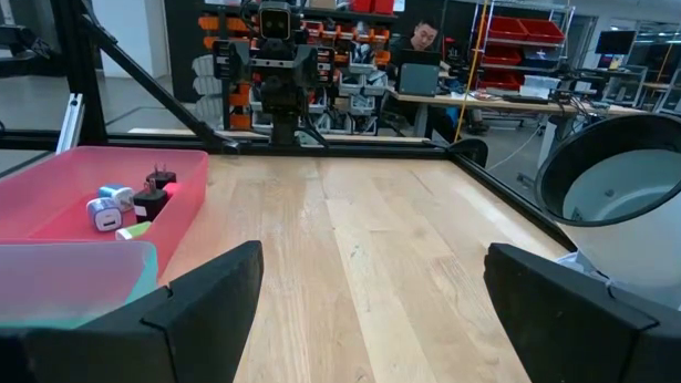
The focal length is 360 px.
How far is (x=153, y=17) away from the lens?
13.396 feet

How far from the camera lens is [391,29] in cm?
217.2

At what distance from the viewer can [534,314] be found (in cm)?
8.2

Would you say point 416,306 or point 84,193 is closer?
point 416,306

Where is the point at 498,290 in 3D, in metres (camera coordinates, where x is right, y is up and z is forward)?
(0.043, -0.027, 0.097)

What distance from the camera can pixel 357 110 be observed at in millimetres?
2317

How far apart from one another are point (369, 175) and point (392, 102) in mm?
2053

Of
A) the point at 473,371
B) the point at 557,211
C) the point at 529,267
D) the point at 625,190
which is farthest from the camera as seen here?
the point at 625,190

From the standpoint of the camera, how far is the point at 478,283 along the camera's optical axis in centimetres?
37.9

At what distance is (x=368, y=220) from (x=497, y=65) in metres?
3.606

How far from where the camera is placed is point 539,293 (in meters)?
0.080

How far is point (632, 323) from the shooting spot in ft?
0.193

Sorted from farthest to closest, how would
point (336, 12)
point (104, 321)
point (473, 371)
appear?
point (336, 12), point (473, 371), point (104, 321)

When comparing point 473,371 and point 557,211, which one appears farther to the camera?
point 557,211

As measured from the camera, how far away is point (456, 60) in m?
2.679

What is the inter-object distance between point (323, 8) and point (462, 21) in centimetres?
283.1

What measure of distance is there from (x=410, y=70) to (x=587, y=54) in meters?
3.779

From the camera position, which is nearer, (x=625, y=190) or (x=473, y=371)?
(x=473, y=371)

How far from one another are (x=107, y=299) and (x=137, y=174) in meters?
0.245

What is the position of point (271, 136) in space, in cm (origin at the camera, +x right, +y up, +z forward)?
(-13.9, 11.1, 72.6)

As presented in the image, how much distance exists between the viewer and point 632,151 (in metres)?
0.304

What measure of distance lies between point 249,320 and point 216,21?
8.912 ft

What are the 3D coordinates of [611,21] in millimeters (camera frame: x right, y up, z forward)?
(3394, 2128, 4478)
